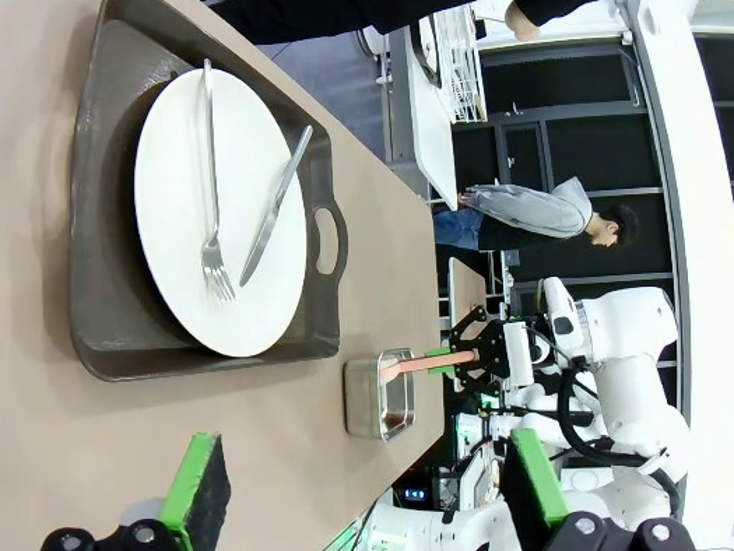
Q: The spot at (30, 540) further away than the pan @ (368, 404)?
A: Nope.
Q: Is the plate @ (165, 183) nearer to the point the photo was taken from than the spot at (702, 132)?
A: Yep.
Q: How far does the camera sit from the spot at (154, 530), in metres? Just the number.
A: 0.09
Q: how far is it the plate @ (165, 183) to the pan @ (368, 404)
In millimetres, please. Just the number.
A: 409
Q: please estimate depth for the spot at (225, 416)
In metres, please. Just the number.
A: 0.43
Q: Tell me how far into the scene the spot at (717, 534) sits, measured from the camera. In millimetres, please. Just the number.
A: 3060
